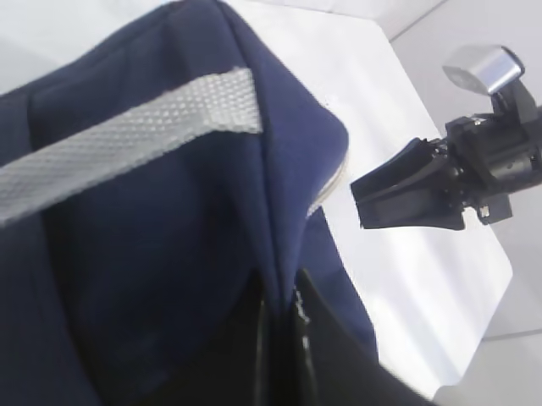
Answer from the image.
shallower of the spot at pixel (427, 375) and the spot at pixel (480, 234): The spot at pixel (427, 375)
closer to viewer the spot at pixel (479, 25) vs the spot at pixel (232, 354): The spot at pixel (232, 354)
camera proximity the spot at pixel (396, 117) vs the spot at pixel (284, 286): The spot at pixel (284, 286)
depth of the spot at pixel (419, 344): 22 inches
